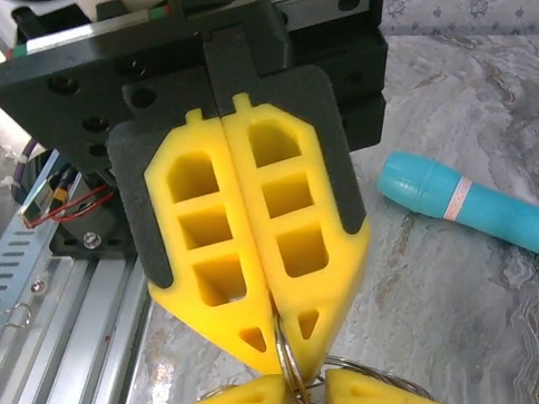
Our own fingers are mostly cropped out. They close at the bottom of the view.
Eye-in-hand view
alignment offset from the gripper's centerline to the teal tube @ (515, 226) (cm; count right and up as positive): (16.0, -6.7)
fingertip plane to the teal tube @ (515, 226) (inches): 9.0
